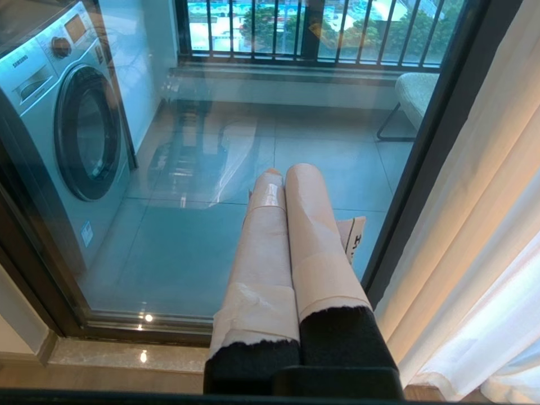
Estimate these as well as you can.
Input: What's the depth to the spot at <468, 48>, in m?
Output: Approximately 0.584m.
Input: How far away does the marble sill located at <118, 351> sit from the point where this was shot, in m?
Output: 1.171m or so.
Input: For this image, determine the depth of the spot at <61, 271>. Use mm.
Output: Somewhere near 1026mm.
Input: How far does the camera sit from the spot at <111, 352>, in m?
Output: That's 1.170m.
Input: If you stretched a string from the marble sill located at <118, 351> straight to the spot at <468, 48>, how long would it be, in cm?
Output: About 126.1cm, straight-line.
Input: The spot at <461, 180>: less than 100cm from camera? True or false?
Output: True
